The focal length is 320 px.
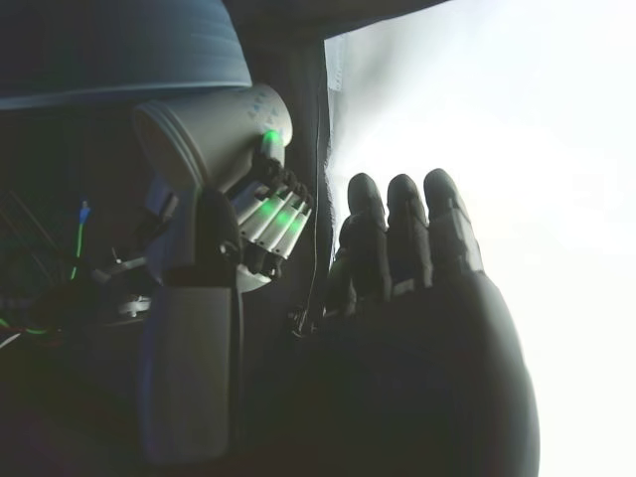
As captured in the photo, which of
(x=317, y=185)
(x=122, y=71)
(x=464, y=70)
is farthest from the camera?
(x=317, y=185)

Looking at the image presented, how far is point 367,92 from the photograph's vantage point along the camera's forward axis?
16.04 inches

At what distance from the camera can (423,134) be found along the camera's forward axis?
0.380m

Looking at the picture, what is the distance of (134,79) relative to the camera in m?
0.104

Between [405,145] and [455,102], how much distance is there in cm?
7.8

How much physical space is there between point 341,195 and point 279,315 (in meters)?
0.225

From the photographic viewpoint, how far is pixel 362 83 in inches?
16.00

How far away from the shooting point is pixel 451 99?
345 millimetres

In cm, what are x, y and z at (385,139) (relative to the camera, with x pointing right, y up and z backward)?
(6.0, 13.7, -41.6)

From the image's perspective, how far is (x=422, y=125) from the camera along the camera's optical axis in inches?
14.80

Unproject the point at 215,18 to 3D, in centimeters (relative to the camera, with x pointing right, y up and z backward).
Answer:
(-5.1, 9.2, -12.5)

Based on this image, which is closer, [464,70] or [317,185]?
[464,70]

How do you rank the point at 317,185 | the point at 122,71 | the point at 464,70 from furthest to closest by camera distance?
the point at 317,185, the point at 464,70, the point at 122,71

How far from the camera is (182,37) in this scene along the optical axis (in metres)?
0.113

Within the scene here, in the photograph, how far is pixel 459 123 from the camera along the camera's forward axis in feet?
1.143

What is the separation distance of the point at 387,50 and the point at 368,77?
0.039 meters

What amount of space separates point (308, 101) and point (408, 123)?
0.157 meters

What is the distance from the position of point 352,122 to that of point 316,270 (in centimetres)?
26.6

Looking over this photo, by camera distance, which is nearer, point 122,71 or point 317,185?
point 122,71

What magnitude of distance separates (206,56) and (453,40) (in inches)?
11.83

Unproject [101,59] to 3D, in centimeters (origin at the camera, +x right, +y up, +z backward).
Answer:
(-7.9, 6.1, -10.0)

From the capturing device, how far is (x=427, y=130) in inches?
14.73
